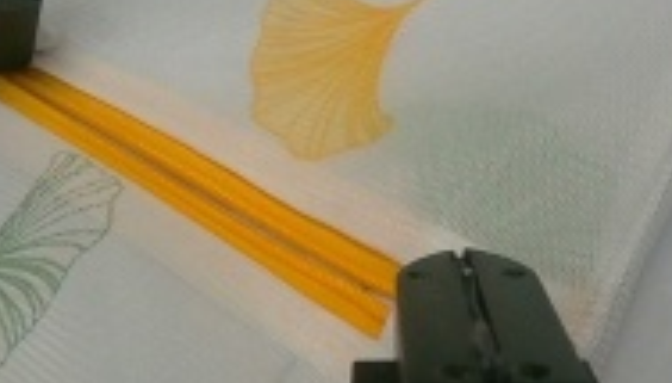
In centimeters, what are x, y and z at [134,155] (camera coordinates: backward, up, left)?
(-15.3, 0.6, 3.8)

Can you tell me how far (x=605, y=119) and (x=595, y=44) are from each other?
1.5 centimetres

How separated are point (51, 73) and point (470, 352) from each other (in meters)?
0.13

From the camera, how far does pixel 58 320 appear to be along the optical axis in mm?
141

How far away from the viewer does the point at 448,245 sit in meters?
0.10

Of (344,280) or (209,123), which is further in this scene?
(209,123)

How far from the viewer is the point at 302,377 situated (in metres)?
0.10

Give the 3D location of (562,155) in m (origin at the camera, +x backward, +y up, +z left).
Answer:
(-0.116, 0.005, -0.034)

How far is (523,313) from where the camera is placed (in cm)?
8.0

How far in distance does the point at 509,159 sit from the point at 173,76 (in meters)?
0.07

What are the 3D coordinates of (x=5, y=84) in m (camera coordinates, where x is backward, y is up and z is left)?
(-0.181, 0.023, 0.072)

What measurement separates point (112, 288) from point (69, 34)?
0.225ft

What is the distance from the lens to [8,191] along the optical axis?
163 millimetres

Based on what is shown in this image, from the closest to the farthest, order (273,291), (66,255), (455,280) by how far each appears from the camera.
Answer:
(455,280), (273,291), (66,255)

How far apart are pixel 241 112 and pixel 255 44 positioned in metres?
0.02

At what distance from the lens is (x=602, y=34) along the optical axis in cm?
12.5

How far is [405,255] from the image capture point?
10.3cm

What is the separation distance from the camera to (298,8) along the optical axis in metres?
0.15

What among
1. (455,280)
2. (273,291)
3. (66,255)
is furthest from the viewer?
(66,255)

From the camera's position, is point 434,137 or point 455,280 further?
point 434,137

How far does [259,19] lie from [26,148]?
55 mm

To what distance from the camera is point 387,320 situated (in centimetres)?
10.0
